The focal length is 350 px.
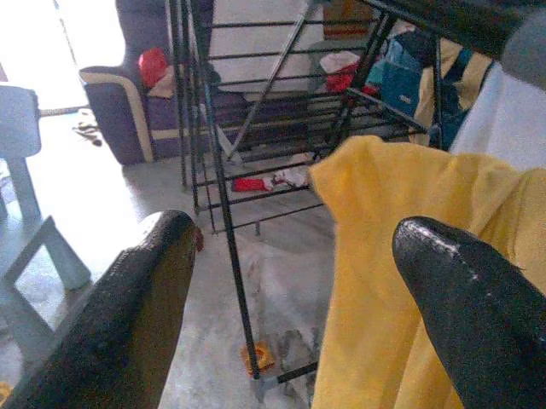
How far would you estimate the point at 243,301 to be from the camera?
0.749 metres

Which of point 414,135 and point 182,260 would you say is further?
point 414,135

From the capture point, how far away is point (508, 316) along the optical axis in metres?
0.060

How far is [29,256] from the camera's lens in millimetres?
849

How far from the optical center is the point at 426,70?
86.1 cm

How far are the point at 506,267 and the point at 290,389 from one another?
87.5cm

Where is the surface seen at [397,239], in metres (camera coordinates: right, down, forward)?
(0.036, 0.010, 0.103)

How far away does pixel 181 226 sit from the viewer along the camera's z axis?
0.090m

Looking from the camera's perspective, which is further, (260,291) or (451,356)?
(260,291)

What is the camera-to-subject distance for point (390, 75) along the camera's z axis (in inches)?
41.83

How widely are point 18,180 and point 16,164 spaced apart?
0.040 metres

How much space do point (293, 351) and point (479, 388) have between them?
91.4cm

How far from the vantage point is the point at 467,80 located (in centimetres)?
80.4

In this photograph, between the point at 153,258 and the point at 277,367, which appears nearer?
the point at 153,258

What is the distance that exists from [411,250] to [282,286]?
102.4cm

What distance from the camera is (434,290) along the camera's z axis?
8.1 centimetres

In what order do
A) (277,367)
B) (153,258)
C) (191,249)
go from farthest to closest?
(277,367) → (191,249) → (153,258)

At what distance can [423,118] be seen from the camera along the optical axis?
86.4 cm

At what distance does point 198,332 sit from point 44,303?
47.2 centimetres

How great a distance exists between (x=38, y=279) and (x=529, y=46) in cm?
130.5

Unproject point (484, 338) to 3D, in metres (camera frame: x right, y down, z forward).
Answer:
(0.039, 0.025, 0.065)

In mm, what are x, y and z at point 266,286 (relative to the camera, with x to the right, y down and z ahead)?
(-28, 258, 1084)

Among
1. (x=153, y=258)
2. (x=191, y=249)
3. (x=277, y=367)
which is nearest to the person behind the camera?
(x=153, y=258)
